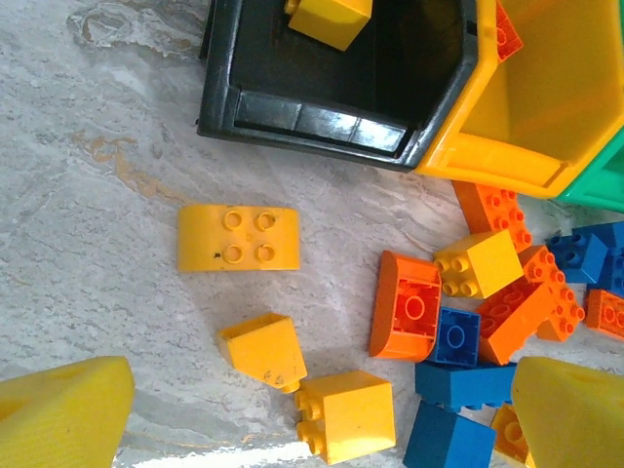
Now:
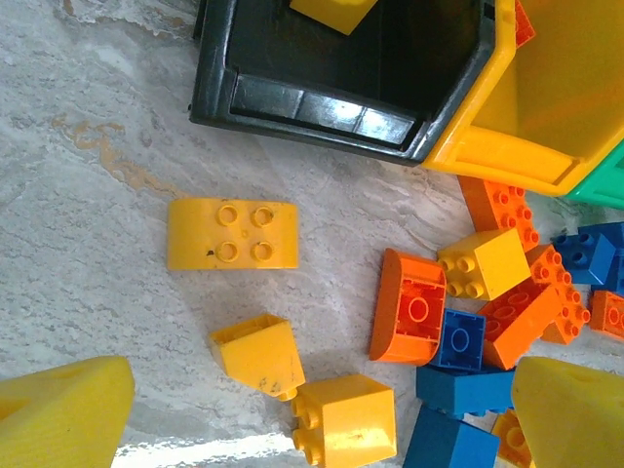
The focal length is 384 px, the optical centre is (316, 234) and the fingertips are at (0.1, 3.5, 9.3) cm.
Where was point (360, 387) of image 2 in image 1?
[359, 381]
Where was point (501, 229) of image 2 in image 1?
[494, 231]
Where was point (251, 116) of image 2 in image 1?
[253, 128]
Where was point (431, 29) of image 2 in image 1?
[420, 44]
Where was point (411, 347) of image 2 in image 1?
[409, 344]
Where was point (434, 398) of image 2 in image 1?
[432, 393]
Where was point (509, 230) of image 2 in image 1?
[501, 231]
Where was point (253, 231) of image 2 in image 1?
[257, 235]
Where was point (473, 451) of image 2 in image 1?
[470, 444]
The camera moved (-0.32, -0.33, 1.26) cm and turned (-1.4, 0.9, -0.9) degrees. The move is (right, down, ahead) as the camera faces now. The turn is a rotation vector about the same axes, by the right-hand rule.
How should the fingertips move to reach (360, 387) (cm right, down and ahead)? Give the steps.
In image 1: (359, 381)
Lens distortion: small
Without the rotation = (359, 381) rotated by (1.4, -0.9, 0.9) degrees = (350, 371)
Disparity in y = 371 - 387 = -16 px
Pixels from centre = 371 - 234 = 137 px
Depth = (focal length * move down - pixels from centre * move ahead) / disparity = (384 * (-0.33) - 137 * 1.26) / (-16) = (-126.72 - 172.62) / (-16) = -299.34 / (-16) = 18.7 cm
Right of the camera = (x - centre x) * depth / focal length = (360 - 316) * 18.7 / 384 = 2.1 cm
Down from the camera = (y - centre y) * depth / focal length = (387 - 234) * 18.7 / 384 = 7.5 cm
Offset = (right, down, depth) - fingertips = (2.1, 7.5, 18.7) - (0.1, 3.5, 9.3) = (2.0, 4.0, 9.4) cm
Between the fingers? no
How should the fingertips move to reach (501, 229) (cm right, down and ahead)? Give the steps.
In image 1: (494, 231)
Lens distortion: small
Without the rotation = (494, 231) rotated by (1.4, -0.9, 0.9) degrees = (487, 224)
Disparity in x = 487 - 501 = -14 px
Pixels from centre = 487 - 316 = 171 px
Depth = (focal length * move right - pixels from centre * move ahead) / disparity = (384 * (-0.32) - 171 * 1.26) / (-14) = (-122.88 - 215.46) / (-14) = -338.34 / (-14) = 24.2 cm
Right of the camera = (x - centre x) * depth / focal length = (501 - 316) * 24.2 / 384 = 11.7 cm
Down from the camera = (y - centre y) * depth / focal length = (229 - 234) * 24.2 / 384 = -0.3 cm
Offset = (right, down, depth) - fingertips = (11.7, -0.3, 24.2) - (0.1, 3.5, 9.3) = (11.6, -3.8, 14.9) cm
Between the fingers? no
